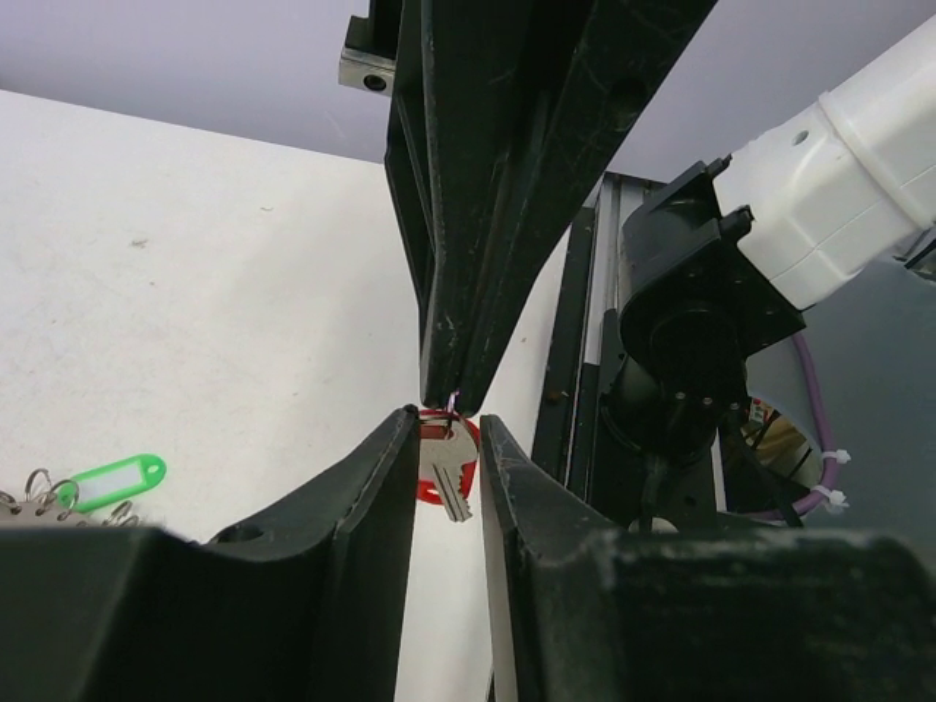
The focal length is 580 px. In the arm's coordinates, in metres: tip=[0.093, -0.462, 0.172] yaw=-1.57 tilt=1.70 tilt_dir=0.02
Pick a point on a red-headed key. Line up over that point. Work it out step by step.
Red-headed key: pixel (446, 471)
Where the gripper would land: (445, 423)
Offset right in the image ≈ 0.002 m
Offset up in the image ≈ -0.007 m
Image right, in the arm's axes = (cos(yaw), sin(yaw)) = (cos(-1.57), sin(-1.57)) = (0.001, -1.000)
Image up, in the arm's axes = (-sin(yaw), cos(yaw)) = (1.000, 0.001)
Move = offset right · image right + offset up · image up = 0.002 · (0.001, -1.000) + (-0.007) · (1.000, 0.001) = (-0.007, -0.002) m
Target = tip + move = (0.093, -0.462) + (-0.007, -0.002) = (0.086, -0.464) m
Distance to move = √((-0.007)² + (-0.002)²) = 0.007 m
Lined up already (within 0.02 m)? 0.007 < 0.02, so yes
